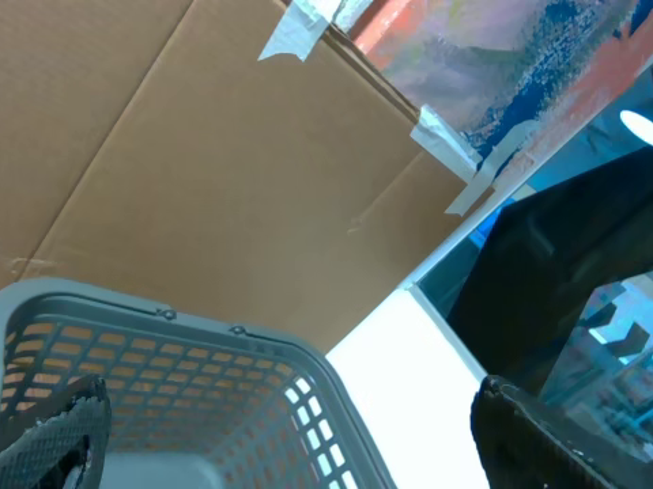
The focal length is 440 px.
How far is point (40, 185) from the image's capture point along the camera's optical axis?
431 millimetres

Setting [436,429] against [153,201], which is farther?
[436,429]

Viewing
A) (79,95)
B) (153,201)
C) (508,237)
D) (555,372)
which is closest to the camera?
(79,95)

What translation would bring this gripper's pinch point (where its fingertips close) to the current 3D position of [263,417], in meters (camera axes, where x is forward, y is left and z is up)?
(0.522, 0.081, -0.211)

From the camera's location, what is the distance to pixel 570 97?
72.6 centimetres

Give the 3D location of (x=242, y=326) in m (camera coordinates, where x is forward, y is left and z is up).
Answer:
(0.533, 0.103, -0.100)

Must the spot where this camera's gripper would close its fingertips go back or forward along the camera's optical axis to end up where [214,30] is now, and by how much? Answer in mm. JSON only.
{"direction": "forward", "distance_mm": 319}

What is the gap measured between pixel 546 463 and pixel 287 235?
1.894 feet

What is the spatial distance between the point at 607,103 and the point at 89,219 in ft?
2.71

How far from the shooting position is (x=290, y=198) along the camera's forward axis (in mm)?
596

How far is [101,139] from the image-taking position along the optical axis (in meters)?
0.43

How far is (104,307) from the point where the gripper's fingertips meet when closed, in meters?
0.37

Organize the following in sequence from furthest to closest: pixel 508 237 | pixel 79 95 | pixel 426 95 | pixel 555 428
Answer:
pixel 508 237 > pixel 426 95 > pixel 79 95 > pixel 555 428

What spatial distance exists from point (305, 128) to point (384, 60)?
122mm

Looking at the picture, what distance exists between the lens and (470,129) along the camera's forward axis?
67.2cm

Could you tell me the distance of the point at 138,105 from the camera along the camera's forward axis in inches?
16.74

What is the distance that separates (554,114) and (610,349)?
0.37 metres

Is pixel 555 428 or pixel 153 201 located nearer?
pixel 555 428

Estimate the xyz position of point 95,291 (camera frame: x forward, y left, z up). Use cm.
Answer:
(40.0, 21.9, -4.5)

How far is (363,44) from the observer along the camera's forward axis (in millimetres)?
506

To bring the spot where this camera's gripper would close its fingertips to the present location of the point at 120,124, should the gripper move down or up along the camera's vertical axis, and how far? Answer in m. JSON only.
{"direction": "up", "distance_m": 0.156}

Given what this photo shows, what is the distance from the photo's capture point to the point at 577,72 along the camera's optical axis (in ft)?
2.28

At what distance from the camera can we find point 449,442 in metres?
0.74

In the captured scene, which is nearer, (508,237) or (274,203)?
(274,203)

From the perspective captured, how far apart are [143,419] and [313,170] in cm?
37.9

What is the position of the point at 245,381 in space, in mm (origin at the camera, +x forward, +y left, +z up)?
(581, 109, -182)

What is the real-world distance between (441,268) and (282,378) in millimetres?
410
